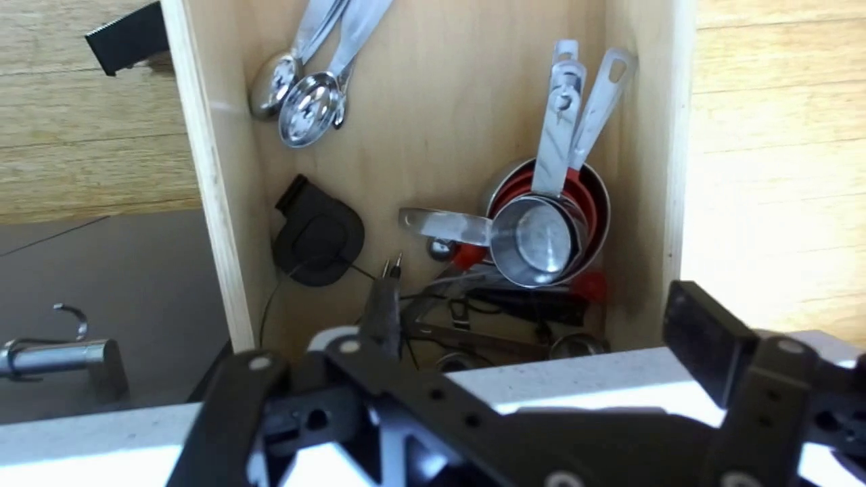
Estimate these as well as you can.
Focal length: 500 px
Working left-to-right across the frame, which of the measuring cups and the black round gadget gets handled last, the black round gadget or the measuring cups?
(A) the black round gadget
(B) the measuring cups
(B) the measuring cups
Someone behind the camera has a finger on the black round gadget. Should I tell them to slide it left or right to reach the measuring cups?
(A) left
(B) right
(B) right
If the camera rolled a half turn around its lens axis, which side of the image would the open drawer at [216, 172] be on, right or left?
(A) right
(B) left
(A) right
